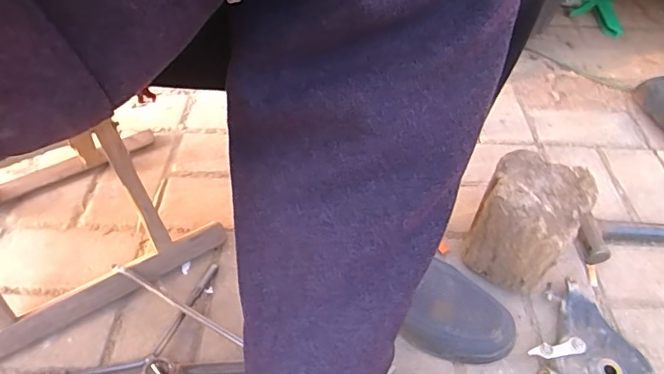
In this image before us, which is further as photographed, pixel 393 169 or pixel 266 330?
pixel 266 330

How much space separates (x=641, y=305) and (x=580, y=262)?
8.7 cm

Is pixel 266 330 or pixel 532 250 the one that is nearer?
pixel 266 330

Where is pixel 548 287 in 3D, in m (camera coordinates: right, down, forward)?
(0.272, 0.126, 0.581)

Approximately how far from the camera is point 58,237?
0.64m

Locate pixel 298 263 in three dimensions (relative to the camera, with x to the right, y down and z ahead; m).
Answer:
(-0.016, 0.038, 0.232)

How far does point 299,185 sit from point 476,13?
0.350ft

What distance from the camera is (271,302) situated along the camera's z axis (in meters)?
0.24

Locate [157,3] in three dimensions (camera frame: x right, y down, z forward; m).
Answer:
(-0.056, -0.059, 0.152)

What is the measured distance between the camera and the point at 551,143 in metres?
0.81

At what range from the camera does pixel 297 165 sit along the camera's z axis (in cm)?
22.4

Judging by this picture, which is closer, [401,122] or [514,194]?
[401,122]

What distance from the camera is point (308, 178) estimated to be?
21.9cm

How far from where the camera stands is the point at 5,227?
0.65 m

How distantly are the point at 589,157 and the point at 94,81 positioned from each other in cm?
81.5

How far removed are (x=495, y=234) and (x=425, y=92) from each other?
38.6cm

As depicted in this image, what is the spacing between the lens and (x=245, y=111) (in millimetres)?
233

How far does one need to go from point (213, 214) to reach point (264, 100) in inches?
19.12

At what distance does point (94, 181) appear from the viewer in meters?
0.71

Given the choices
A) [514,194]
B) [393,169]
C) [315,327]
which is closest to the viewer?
[393,169]

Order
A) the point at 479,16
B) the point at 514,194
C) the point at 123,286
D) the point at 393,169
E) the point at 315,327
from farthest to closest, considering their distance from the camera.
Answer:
the point at 123,286, the point at 514,194, the point at 315,327, the point at 393,169, the point at 479,16

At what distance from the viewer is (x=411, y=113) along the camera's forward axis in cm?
20.1

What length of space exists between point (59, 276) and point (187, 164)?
0.23 m
